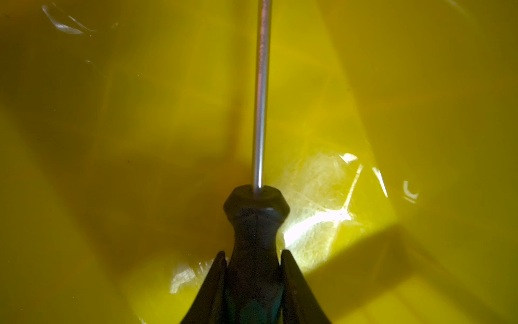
<question>What depth does the camera see the screwdriver at [245, 293] at? A rough figure will do.</question>
<answer>7 cm</answer>
